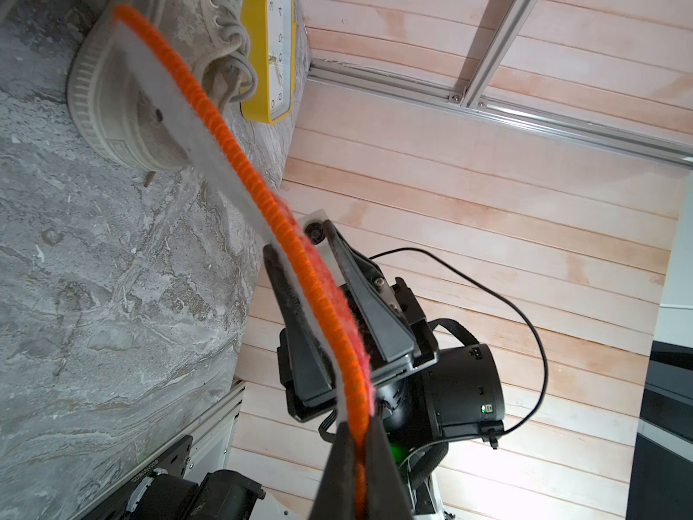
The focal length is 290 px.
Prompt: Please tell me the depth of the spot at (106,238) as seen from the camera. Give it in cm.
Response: Close to 26 cm.

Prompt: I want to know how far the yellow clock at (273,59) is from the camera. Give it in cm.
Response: The camera is 39 cm from the yellow clock at (273,59).

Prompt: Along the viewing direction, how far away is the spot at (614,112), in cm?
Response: 59 cm from the camera.

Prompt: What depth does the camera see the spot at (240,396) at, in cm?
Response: I'd say 67 cm.

